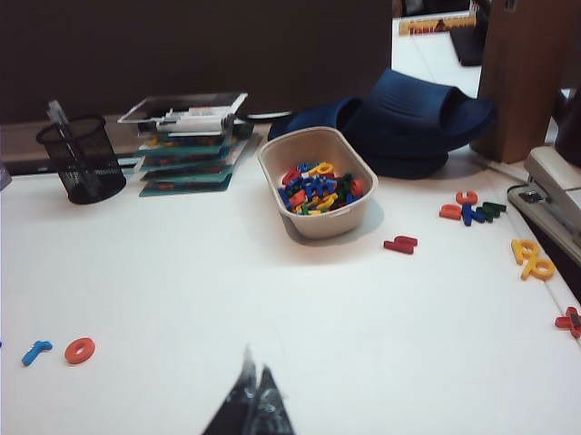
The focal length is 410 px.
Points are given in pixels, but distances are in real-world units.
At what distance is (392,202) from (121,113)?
1.727ft

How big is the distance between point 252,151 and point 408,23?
2.489 ft

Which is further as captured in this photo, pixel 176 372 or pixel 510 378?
pixel 176 372

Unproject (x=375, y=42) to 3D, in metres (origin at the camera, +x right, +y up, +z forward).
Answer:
(0.126, 0.275, 0.655)

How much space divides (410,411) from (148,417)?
0.19 metres

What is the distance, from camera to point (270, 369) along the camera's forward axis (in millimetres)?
335

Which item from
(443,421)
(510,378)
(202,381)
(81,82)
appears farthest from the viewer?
(81,82)

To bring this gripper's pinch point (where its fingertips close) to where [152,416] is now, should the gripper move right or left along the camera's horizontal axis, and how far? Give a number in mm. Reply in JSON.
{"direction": "left", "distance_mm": 99}

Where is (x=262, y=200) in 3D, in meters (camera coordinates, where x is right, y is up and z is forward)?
(-0.044, 0.020, 0.545)

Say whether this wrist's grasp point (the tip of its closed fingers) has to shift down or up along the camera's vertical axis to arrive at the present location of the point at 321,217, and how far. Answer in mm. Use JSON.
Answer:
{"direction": "up", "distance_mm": 36}

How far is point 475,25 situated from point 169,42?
786 mm

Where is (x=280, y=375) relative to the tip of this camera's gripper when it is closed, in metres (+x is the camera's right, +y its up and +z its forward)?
(-0.004, -0.090, 0.233)

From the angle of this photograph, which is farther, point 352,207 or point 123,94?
point 123,94

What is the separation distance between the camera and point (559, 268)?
387 mm

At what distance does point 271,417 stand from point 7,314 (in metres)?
0.46

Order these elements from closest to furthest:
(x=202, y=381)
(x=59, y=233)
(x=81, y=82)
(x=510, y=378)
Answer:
(x=510, y=378) < (x=202, y=381) < (x=59, y=233) < (x=81, y=82)

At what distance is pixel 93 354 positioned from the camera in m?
0.37

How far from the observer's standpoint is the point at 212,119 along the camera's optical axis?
61.2 cm

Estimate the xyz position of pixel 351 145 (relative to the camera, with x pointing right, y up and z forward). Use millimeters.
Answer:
(76, 96, 557)

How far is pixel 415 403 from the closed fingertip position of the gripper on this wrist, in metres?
0.24

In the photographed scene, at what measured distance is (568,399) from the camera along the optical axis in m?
0.29

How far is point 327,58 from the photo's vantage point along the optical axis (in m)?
0.67

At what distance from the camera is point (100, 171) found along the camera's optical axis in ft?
1.94

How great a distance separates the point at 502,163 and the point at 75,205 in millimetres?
586

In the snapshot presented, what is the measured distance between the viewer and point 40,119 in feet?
2.50

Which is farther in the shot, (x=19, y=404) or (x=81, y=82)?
(x=81, y=82)

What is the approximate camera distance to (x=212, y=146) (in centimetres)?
60.3
